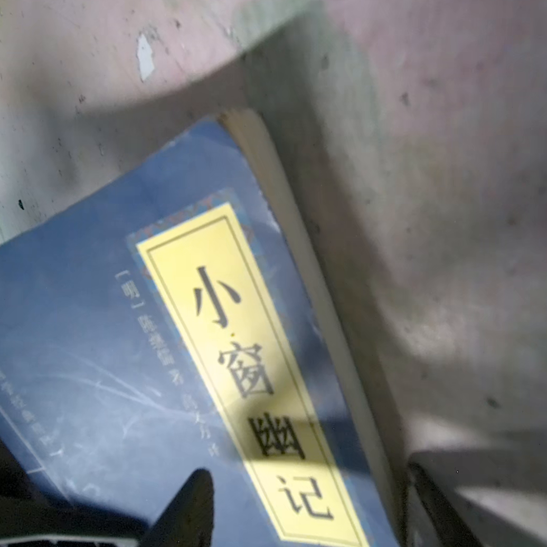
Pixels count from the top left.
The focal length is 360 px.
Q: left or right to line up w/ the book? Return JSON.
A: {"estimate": "left"}
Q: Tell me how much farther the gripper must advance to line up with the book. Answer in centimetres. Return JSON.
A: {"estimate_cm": 1.7}
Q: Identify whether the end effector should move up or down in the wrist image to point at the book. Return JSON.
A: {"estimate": "up"}
